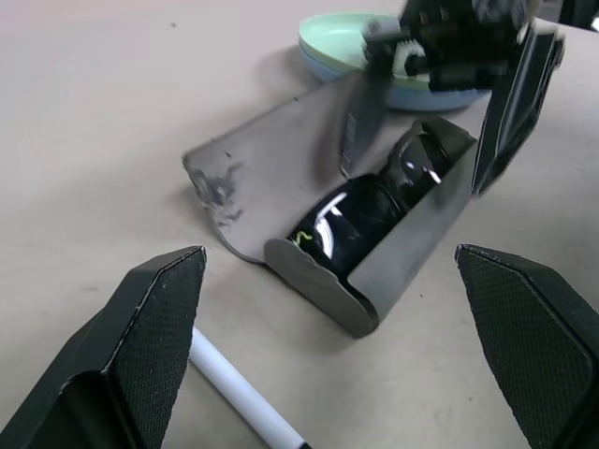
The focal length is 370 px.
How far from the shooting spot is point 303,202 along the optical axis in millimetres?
213

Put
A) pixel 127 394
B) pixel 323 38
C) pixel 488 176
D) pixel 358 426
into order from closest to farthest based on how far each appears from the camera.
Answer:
1. pixel 127 394
2. pixel 358 426
3. pixel 488 176
4. pixel 323 38

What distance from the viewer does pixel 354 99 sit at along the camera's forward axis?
0.207 metres

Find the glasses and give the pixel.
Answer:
[374, 210]

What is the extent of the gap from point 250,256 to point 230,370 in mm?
61

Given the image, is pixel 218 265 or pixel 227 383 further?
pixel 218 265

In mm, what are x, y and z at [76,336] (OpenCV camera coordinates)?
(-39, 19, 63)

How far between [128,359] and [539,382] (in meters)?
0.074

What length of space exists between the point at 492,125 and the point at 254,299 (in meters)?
0.127

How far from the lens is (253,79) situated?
0.340 metres

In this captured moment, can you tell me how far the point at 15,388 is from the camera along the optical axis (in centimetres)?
13.2

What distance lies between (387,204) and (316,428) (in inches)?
4.12

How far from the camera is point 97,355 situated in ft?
0.192

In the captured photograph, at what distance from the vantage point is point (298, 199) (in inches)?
8.43

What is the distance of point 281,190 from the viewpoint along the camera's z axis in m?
0.214

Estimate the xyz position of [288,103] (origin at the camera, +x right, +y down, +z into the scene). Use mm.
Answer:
(-7, -70, 209)

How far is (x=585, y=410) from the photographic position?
0.197 ft

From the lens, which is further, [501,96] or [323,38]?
[323,38]
